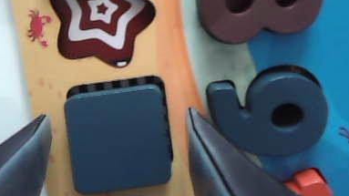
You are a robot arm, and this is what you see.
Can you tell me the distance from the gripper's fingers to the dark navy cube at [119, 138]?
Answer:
0.2 inches
